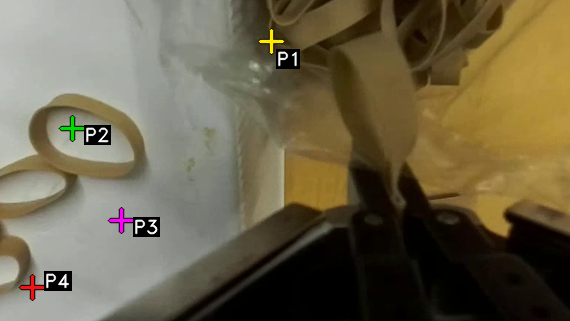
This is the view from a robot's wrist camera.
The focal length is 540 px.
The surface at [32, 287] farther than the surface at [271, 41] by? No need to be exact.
0.07 m
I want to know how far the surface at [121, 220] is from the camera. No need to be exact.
0.26 m
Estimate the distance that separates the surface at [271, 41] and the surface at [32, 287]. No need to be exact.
0.19 m
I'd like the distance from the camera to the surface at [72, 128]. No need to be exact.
0.24 m
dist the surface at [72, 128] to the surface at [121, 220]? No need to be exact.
0.05 m
